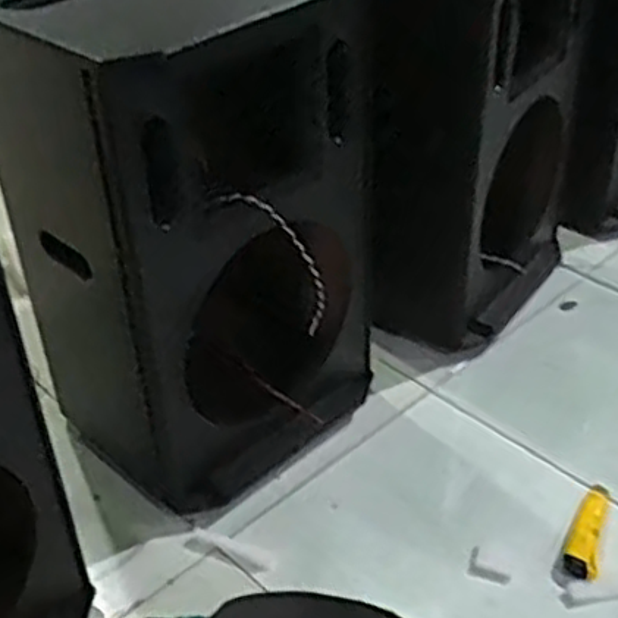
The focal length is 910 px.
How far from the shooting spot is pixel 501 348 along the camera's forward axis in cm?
137.7

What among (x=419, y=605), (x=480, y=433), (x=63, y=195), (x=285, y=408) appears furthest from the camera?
(x=480, y=433)

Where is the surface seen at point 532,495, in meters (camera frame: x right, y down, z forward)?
(0.285, 0.239, 1.185)

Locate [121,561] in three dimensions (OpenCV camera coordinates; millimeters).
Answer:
(-218, 293, 1044)

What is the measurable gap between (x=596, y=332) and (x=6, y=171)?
908mm

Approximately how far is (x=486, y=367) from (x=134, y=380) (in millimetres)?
555

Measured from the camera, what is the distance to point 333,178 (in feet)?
3.825

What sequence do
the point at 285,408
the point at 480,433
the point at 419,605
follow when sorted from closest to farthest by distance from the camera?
the point at 419,605 < the point at 285,408 < the point at 480,433

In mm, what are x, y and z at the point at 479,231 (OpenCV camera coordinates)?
(249, -114, 1349)

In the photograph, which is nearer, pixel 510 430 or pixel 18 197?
pixel 18 197

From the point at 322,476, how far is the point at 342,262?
30.4 cm

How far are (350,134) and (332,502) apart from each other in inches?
18.03

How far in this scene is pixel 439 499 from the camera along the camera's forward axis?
3.837 feet

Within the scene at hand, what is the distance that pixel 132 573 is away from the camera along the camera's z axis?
1039 millimetres

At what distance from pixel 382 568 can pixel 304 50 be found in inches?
23.80

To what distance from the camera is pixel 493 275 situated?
143.9 centimetres

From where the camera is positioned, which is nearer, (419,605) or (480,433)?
(419,605)

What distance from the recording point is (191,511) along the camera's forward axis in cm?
113.0

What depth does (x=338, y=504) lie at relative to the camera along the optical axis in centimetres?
114.9

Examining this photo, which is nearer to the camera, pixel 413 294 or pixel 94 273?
pixel 94 273

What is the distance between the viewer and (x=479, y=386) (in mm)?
1325

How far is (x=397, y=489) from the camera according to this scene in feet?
3.846

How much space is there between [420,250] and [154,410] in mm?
469
